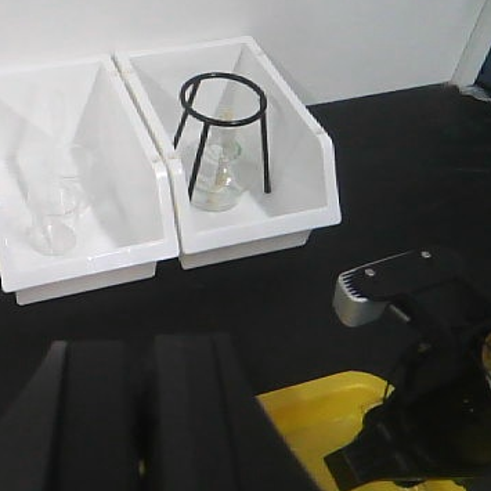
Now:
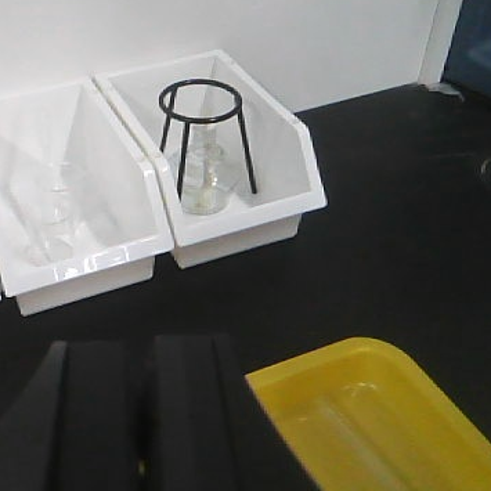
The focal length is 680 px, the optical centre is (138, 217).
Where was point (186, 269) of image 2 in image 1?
[189, 269]
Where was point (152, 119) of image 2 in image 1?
[170, 102]
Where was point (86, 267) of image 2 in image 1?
[88, 267]
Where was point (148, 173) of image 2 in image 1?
[161, 175]
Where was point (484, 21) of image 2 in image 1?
out of view
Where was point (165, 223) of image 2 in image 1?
[173, 231]
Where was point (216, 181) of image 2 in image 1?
[230, 181]
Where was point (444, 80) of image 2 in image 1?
[478, 84]
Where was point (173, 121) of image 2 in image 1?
[191, 118]
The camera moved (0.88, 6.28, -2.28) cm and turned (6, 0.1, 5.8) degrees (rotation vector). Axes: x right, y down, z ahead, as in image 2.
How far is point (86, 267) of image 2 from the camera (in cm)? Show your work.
In image 1: (88, 267)
Lens distortion: small
Corrected for the turn = (88, 267) rotated by (-6, -0.1, -5.8) degrees = (95, 344)
Disparity in y = 344 - 267 = 77 px
Pixels from centre = 344 - 217 = 127 px
Depth = (focal length * move down - pixels from centre * move ahead) / disparity = (680 * 6.28 - 127 * (-2.28)) / 77 = (4270.4 - (-289.56)) / 77 = 4559.96 / 77 = 59.2 cm
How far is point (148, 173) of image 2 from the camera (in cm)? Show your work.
In image 1: (161, 175)
Lens distortion: small
Corrected for the turn = (161, 175) rotated by (-6, -0.1, -5.8) degrees = (159, 244)
Disparity in y = 244 - 173 = 71 px
Pixels from centre = 244 - 217 = 27 px
Depth = (focal length * move down - pixels from centre * move ahead) / disparity = (680 * 6.28 - 27 * (-2.28)) / 71 = (4270.4 - (-61.56)) / 71 = 4331.96 / 71 = 61.0 cm
